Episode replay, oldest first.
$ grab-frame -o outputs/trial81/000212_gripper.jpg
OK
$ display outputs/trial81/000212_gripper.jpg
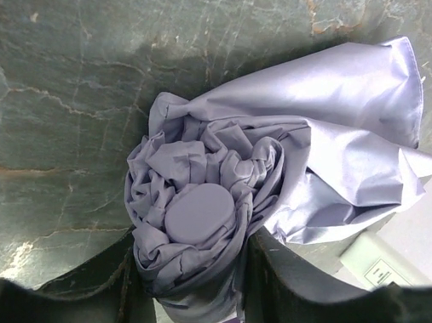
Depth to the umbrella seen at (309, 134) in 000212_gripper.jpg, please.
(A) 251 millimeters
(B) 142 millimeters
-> B
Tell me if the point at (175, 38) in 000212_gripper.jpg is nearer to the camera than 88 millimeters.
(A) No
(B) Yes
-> A
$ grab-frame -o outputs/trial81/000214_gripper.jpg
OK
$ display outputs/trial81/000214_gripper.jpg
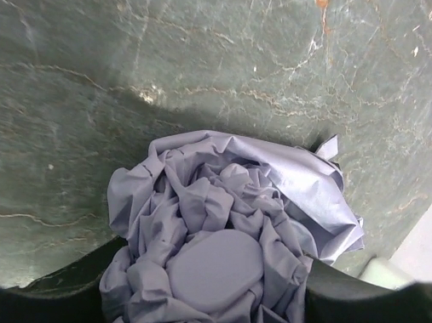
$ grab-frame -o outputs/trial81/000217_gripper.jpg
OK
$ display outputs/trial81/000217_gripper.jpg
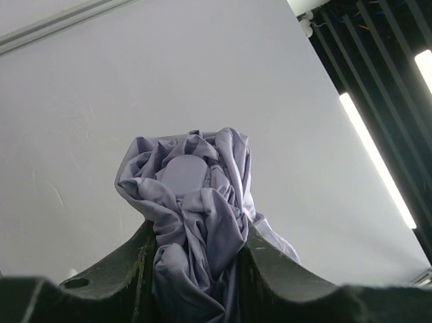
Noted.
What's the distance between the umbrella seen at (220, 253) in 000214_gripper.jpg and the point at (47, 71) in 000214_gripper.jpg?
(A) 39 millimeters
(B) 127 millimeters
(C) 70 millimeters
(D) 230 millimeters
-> C
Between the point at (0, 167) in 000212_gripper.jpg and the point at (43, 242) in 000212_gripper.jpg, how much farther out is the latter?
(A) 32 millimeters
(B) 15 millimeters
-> A
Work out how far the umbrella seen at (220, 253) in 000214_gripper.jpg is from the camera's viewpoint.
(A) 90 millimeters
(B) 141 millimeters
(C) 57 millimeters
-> A
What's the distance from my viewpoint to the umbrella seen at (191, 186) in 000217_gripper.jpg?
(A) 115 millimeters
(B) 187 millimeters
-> A
